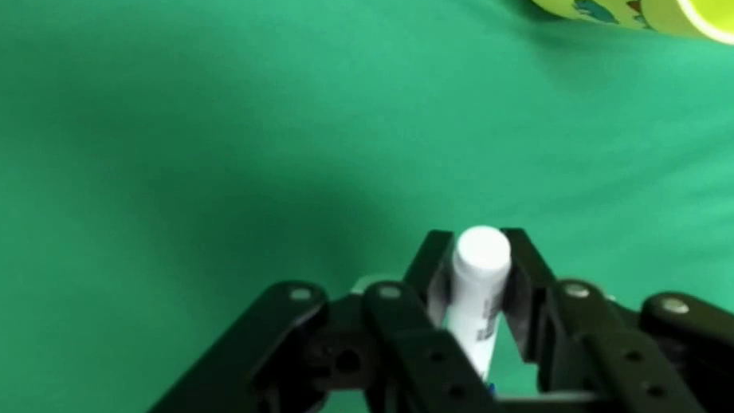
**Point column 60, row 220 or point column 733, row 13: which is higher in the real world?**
Point column 733, row 13

